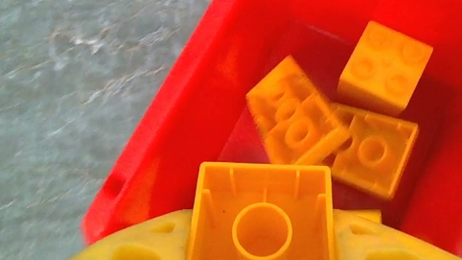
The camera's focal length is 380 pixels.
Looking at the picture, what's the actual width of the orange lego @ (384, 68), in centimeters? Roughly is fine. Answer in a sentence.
The real-world width of the orange lego @ (384, 68) is close to 3 centimeters.
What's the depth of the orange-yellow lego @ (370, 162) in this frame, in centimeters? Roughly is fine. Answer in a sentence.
The orange-yellow lego @ (370, 162) appears at a camera distance of 17 centimeters.
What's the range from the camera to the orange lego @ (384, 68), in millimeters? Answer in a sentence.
The orange lego @ (384, 68) lies at roughly 166 millimeters from the camera.
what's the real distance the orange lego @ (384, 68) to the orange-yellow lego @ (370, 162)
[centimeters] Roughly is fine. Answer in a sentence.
In the real scene, the orange lego @ (384, 68) and the orange-yellow lego @ (370, 162) are separated by 4 centimeters, point to point.
